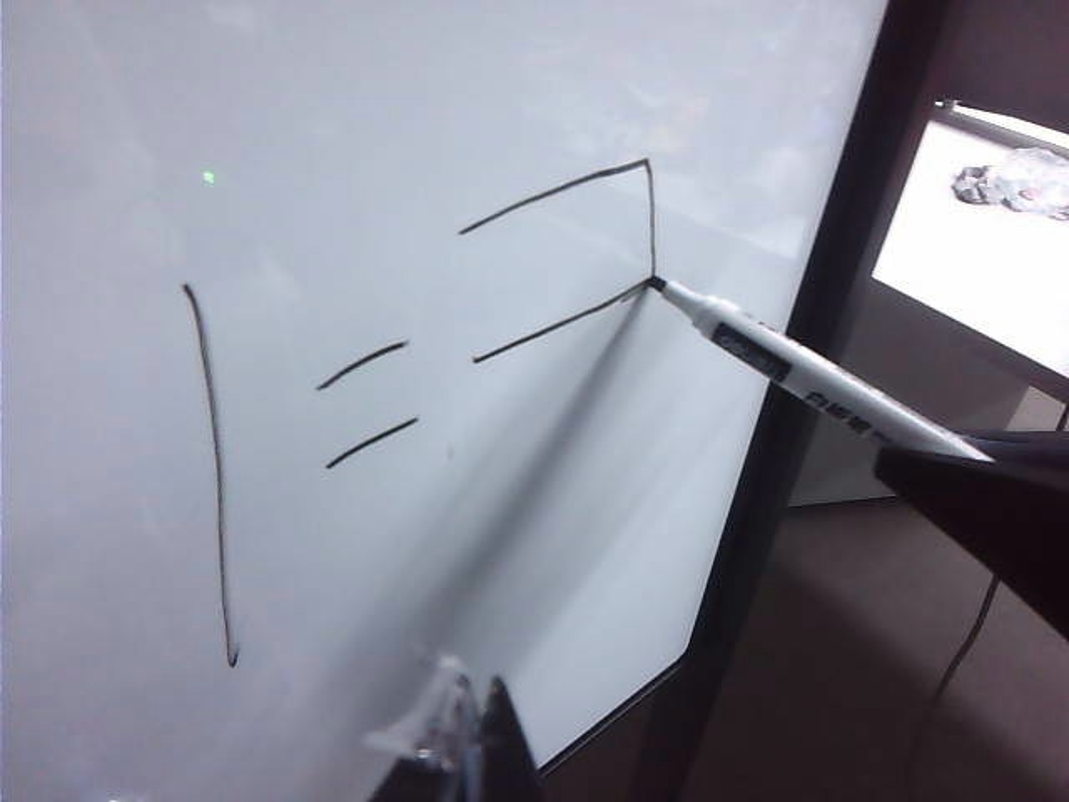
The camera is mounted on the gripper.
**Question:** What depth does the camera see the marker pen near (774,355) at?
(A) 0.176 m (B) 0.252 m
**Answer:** B

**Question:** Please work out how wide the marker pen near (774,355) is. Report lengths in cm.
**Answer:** 1.5 cm

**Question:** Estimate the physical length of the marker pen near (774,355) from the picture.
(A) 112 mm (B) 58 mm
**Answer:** A

